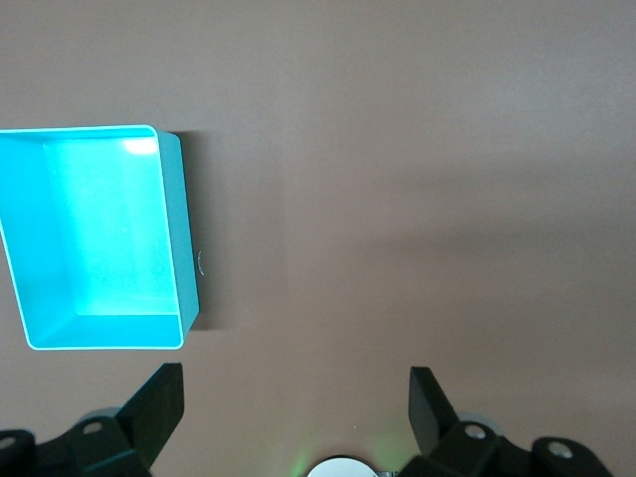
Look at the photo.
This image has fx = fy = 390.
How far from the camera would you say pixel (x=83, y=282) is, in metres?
0.659 metres

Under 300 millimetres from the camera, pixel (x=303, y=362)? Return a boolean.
false

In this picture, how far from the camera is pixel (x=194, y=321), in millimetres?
669 millimetres

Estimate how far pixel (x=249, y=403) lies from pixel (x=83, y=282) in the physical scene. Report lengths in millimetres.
362 millimetres

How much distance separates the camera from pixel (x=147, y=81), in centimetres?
57.8 centimetres

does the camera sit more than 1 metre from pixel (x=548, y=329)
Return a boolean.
false

